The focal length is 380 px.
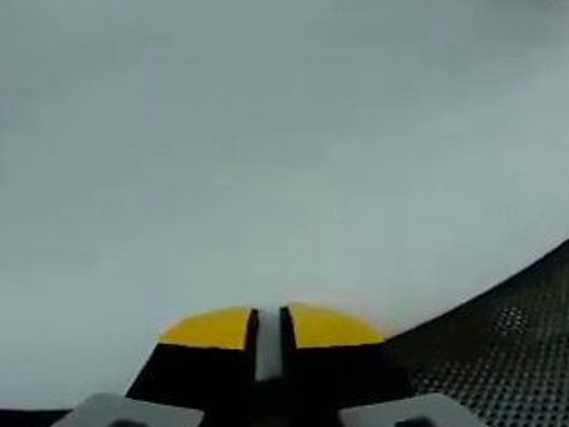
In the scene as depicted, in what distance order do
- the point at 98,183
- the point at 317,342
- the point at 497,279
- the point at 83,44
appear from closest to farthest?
the point at 317,342 → the point at 497,279 → the point at 98,183 → the point at 83,44

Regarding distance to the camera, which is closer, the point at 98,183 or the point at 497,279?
the point at 497,279

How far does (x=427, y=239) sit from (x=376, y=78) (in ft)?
0.238

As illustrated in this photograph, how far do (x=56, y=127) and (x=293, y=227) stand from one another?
0.130 meters

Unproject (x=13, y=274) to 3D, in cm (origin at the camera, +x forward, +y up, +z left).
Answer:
(14.9, -3.6, 12.7)

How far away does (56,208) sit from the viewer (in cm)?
15.5

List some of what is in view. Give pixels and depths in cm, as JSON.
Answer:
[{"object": "white table", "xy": [259, 42], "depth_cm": 16.7}]

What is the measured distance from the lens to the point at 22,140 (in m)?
0.168

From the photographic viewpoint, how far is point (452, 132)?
0.146 metres

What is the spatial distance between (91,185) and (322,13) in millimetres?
138

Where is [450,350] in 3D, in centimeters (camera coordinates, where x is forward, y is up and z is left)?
(12.5, -5.2, -6.0)

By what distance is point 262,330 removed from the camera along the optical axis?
132 mm

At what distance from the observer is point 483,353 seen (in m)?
0.122

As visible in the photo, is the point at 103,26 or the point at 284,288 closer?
the point at 284,288

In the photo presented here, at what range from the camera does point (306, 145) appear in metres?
0.151

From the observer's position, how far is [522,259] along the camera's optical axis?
12.9 cm

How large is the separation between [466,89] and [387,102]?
0.127 ft

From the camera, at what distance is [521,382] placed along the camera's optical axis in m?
0.114
